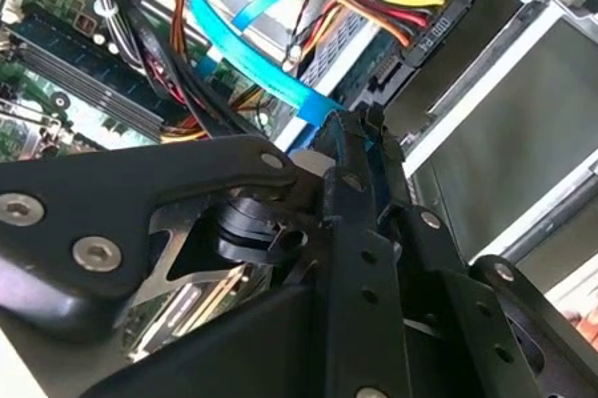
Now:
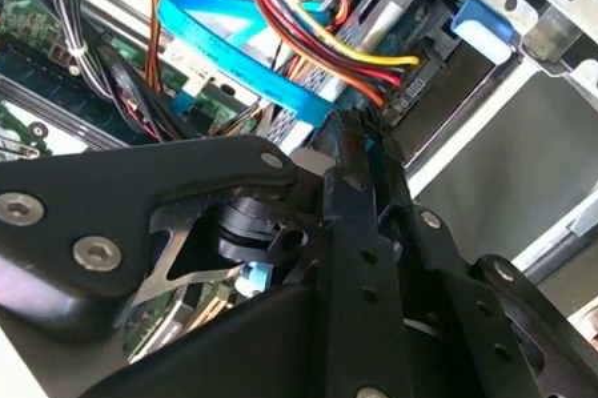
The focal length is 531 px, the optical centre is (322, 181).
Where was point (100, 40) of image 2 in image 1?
[129, 3]
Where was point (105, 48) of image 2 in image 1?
[134, 12]
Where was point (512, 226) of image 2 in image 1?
[530, 182]
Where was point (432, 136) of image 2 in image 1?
[460, 81]
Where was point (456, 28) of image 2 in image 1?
out of view
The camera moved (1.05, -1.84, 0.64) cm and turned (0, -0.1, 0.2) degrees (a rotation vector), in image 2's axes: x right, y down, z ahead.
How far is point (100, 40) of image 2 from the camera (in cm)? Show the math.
Same point in image 1: (129, 3)
Lens distortion: small
With the camera's turn undone = (129, 3) rotated by (0, 0.1, -0.2) degrees = (129, 4)
Parallax in y = 4 − 40 = -36 px
Pixels from centre = 4 − 181 = -177 px
Depth = (focal length × move down − pixels from centre × move ahead) / parallax = (531 × (-1.84) − (-177) × 0.64) / (-36) = (-977.04 − (-113.28)) / (-36) = -863.76 / (-36) = 24.0 cm
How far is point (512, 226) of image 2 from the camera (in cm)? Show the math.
Same point in image 1: (530, 182)
Lens distortion: small
With the camera's turn undone = (530, 182) rotated by (0, 0.1, -0.2) degrees = (531, 181)
Parallax in y = 181 − 226 = -45 px
Pixels from centre = 181 − 181 = 0 px
Depth = (focal length × move down − pixels from centre × move ahead) / parallax = (531 × (-1.84) − 0 × 0.64) / (-45) = (-977.04 − 0) / (-45) = -977.04 / (-45) = 21.7 cm
